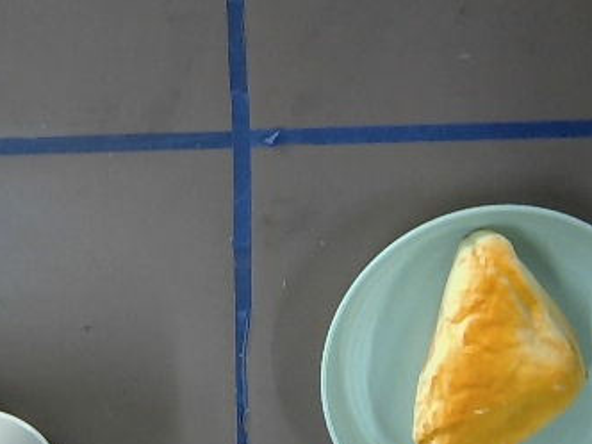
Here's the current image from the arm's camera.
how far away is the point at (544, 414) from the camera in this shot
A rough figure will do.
About 468 mm
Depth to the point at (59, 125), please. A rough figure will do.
About 464 mm
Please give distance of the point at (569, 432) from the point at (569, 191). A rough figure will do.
About 144 mm
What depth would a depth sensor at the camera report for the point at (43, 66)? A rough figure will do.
About 458 mm
